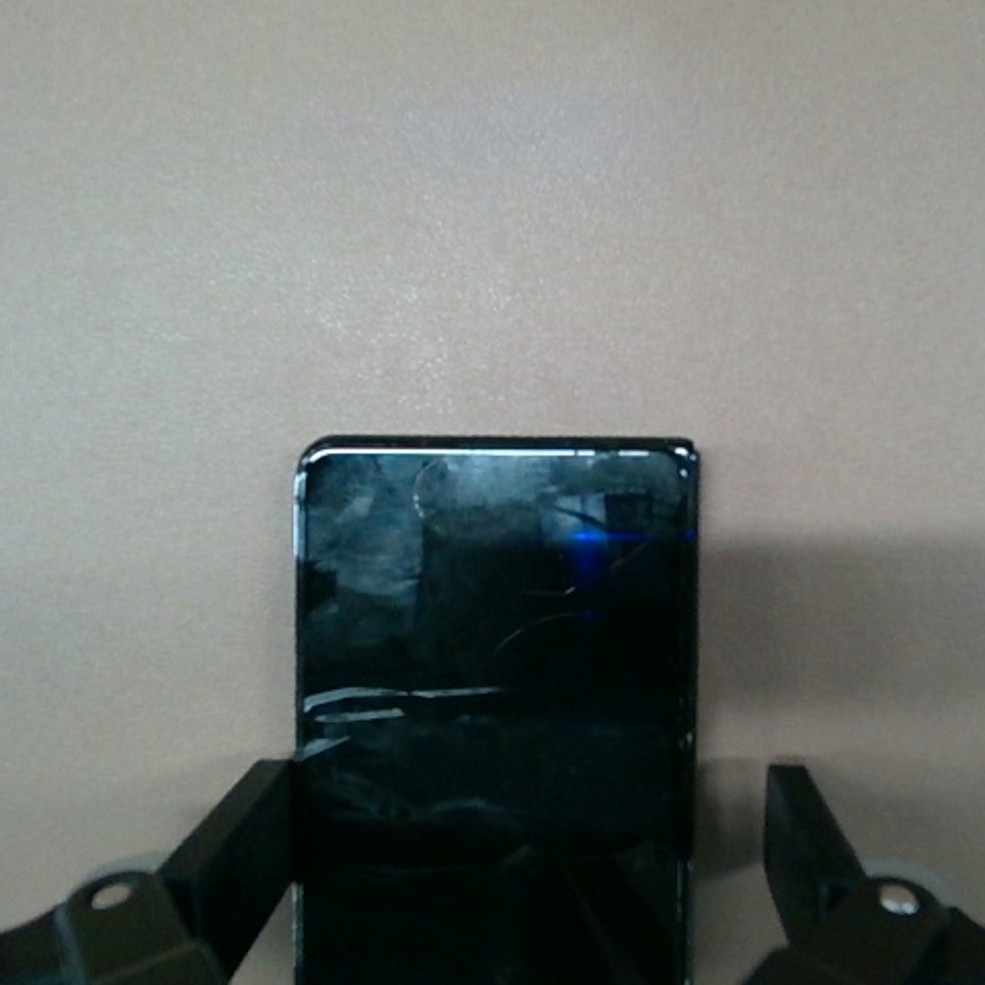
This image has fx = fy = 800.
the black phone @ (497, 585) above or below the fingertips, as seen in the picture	above
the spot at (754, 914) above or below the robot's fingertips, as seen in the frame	below
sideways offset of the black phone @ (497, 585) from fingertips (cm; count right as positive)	-0.6
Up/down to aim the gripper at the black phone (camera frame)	up
